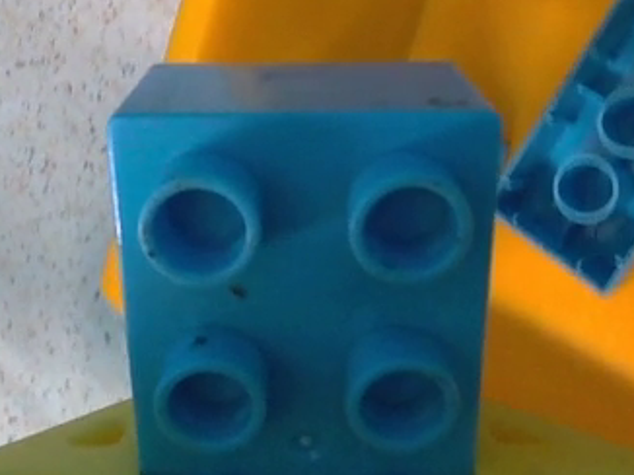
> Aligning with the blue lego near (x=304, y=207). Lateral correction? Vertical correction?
0.1 cm left; 4.0 cm up
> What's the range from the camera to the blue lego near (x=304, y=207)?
6.2 cm
